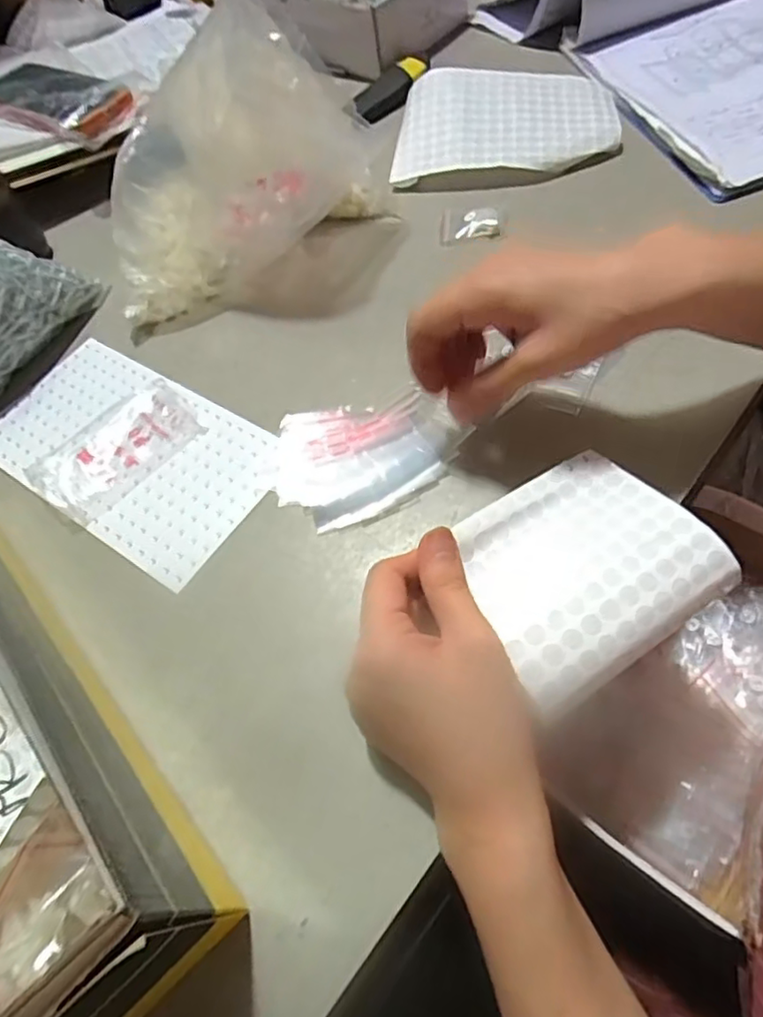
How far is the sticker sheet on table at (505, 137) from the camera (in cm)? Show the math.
Opposite edges: (395, 144), (622, 124)
Actual size ≈ 20.6 cm
Size in pixels = √((622 - 395)² + (144 - 124)²) = 228 px
Focal length ≈ 620 px
Distance from the camera = focal length × actual size / size in pixels = 620 × 20.6 / 228 = 56.0 cm
